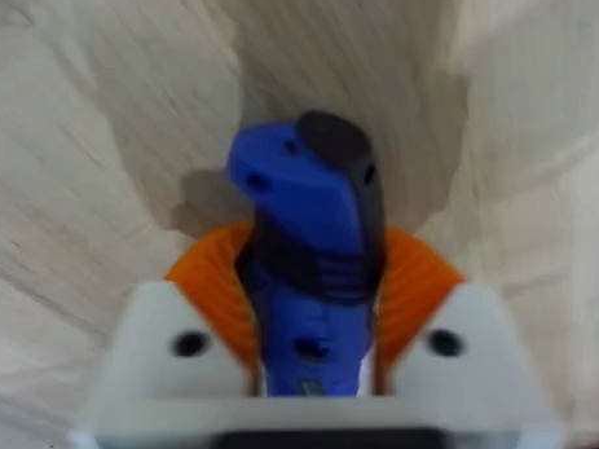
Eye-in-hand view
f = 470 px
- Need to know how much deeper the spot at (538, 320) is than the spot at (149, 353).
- 14.3 centimetres
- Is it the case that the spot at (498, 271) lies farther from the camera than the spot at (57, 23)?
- Yes
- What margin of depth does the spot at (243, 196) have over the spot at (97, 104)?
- 3.2 centimetres
